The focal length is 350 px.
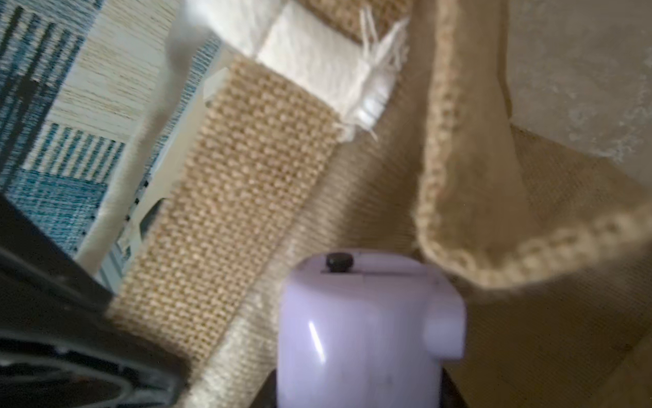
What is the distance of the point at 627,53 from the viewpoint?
0.708 feet

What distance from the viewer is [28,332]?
9.9cm

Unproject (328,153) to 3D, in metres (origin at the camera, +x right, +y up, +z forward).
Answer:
(0.001, 0.012, 0.087)

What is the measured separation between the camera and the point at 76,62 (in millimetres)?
439

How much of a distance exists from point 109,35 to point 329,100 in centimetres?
47.9

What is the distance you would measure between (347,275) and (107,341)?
74 millimetres

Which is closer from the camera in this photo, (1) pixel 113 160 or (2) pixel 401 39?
(2) pixel 401 39

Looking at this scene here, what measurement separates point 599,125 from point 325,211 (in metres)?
0.230

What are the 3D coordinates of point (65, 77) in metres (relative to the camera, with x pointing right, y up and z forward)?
(-0.310, 0.142, 0.443)

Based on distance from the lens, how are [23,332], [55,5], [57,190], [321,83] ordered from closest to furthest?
[321,83]
[23,332]
[55,5]
[57,190]

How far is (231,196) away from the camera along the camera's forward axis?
0.295ft

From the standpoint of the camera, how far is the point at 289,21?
0.227ft

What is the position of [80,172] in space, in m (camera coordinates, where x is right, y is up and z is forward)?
(-0.342, 0.043, 0.520)

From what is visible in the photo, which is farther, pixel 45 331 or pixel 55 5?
pixel 55 5

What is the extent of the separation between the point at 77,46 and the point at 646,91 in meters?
0.557

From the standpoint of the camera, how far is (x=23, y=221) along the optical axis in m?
0.103

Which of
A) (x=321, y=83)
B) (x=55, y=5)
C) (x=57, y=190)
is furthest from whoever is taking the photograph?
(x=57, y=190)

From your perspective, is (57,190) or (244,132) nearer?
(244,132)

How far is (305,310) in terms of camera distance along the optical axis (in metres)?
0.076

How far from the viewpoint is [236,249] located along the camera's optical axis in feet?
0.327

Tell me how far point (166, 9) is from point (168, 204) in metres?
0.466

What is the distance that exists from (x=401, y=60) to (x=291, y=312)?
58 mm

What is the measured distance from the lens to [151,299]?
0.104m
